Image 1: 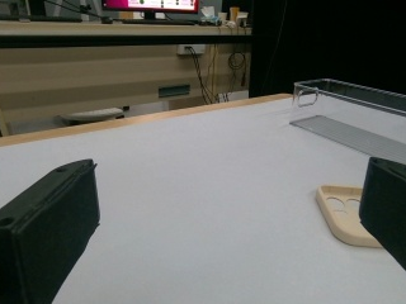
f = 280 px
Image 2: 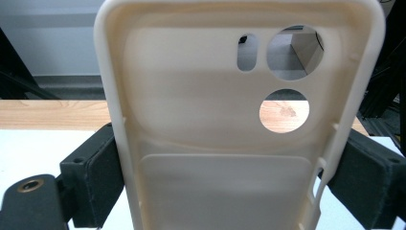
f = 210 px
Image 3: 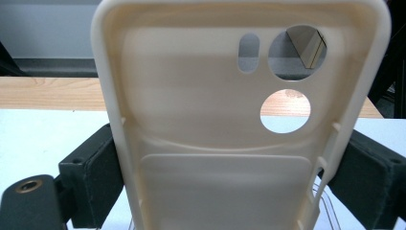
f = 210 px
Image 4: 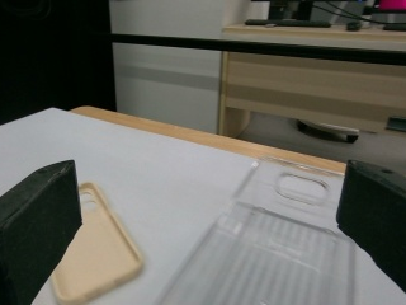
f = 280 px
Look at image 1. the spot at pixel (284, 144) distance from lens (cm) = 42
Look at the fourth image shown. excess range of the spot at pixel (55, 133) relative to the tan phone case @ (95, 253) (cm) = 25
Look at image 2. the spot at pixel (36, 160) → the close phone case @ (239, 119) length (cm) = 31
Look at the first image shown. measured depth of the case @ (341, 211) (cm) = 27
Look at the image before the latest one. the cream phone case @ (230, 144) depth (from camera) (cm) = 8
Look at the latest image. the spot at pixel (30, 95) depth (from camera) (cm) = 140
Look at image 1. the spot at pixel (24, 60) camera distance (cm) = 120
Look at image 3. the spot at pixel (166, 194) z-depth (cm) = 9
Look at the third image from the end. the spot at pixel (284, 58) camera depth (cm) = 164
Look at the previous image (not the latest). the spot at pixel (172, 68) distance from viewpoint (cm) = 7
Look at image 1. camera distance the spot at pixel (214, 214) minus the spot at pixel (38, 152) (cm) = -10
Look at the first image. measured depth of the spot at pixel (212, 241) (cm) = 23
